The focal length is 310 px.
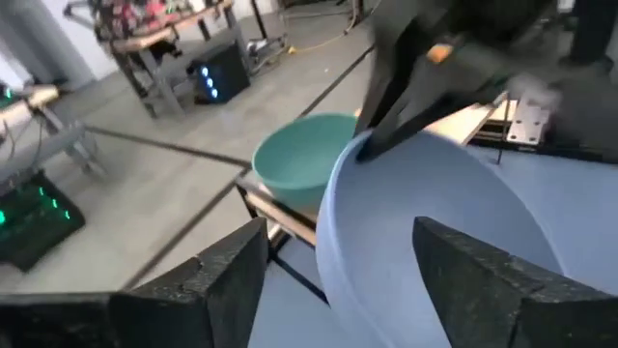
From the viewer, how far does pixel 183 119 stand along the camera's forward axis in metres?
3.338

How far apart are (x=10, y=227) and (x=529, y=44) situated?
252.6 centimetres

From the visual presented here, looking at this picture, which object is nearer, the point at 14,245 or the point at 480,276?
the point at 480,276

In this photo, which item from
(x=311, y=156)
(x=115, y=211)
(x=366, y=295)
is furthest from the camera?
(x=115, y=211)

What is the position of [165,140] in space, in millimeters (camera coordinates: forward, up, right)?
(3012, 351, -1416)

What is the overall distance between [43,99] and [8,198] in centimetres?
62.3

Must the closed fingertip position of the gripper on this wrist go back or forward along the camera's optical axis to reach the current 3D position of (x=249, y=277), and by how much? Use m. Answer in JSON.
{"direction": "back", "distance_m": 0.026}

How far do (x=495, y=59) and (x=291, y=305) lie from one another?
0.439 metres

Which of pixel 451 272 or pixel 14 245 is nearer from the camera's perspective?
pixel 451 272

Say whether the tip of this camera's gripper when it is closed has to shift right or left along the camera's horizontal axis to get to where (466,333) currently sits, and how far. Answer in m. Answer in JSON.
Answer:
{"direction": "right", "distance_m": 0.028}

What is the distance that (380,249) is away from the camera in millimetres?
185

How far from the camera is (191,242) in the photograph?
6.060 ft

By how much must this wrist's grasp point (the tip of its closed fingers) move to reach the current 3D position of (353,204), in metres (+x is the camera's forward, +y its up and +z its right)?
(0.073, 0.003, 0.014)

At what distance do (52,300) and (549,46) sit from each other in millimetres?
177

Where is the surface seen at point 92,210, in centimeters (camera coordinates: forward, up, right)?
(229.7, -24.7, -163.1)

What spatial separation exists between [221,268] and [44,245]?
2551mm

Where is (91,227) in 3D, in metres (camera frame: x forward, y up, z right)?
(2.142, -0.351, -1.529)

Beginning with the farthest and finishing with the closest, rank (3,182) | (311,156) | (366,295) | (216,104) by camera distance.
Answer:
(216,104) → (3,182) → (311,156) → (366,295)

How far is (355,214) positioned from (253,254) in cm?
10.5

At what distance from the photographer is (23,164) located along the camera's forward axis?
1878 mm

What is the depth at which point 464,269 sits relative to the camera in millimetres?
75

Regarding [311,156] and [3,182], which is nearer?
[311,156]

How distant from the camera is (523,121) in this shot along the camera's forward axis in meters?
0.623

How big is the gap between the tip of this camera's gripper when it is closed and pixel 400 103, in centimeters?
8.6

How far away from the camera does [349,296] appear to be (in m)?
0.121

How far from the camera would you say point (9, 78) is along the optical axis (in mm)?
1994

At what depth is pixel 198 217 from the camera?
200.2cm
